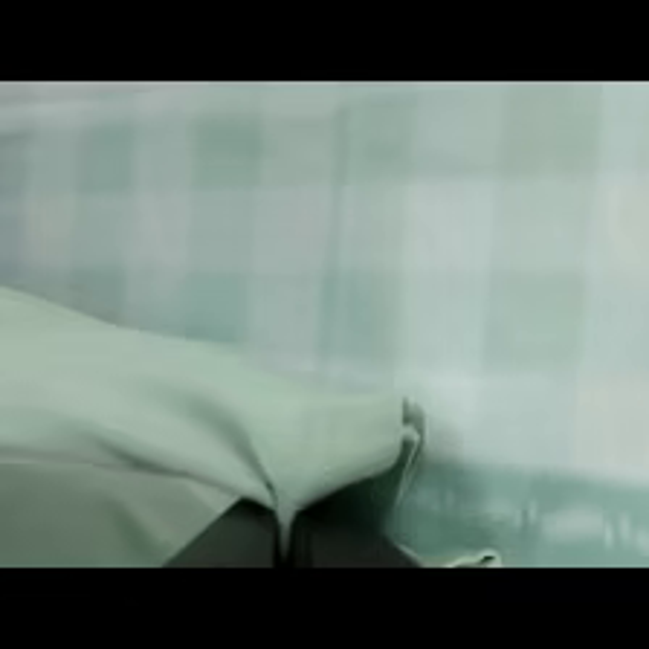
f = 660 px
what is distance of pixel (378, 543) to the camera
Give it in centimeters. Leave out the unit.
14.2

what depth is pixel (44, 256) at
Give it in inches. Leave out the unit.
15.3

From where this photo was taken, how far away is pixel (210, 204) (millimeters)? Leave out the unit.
347

